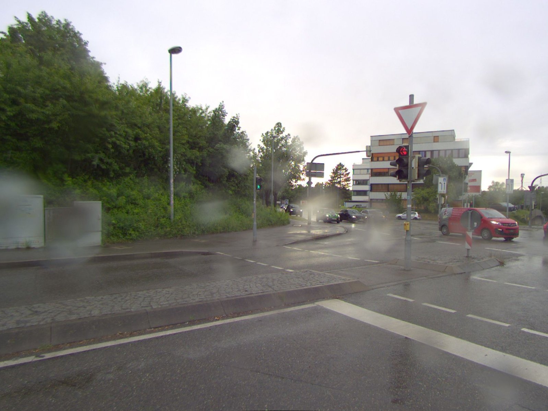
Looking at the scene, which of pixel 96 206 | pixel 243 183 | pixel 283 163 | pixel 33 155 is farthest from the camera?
pixel 283 163

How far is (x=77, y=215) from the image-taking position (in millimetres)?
11201

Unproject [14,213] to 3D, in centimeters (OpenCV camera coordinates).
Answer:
(-775, 24, 1028)

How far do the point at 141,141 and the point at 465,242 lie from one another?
14651 mm

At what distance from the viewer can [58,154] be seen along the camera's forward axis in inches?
549

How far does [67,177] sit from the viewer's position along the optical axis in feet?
44.4

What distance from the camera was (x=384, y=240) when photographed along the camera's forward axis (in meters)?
15.9

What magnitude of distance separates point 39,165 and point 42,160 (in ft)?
0.79

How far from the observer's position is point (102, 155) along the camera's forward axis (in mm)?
14226

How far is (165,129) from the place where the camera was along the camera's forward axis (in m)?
18.9

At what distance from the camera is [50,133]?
1340cm

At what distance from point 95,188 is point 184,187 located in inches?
219

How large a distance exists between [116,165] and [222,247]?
7.87 m

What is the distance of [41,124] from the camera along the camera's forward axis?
13021mm

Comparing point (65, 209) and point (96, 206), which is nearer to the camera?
point (65, 209)

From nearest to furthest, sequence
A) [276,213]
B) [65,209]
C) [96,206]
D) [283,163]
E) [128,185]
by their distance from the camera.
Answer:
[65,209] < [96,206] < [128,185] < [276,213] < [283,163]

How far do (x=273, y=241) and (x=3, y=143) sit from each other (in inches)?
424

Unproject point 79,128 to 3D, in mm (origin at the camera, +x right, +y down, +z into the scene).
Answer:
(-8006, -3026, 14150)

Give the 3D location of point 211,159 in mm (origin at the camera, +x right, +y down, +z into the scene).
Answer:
(-4196, -2990, 22741)

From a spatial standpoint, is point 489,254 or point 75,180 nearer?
point 489,254

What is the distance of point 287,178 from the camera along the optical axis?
156 feet

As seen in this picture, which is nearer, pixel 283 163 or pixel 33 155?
pixel 33 155

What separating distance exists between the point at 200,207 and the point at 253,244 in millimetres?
6419
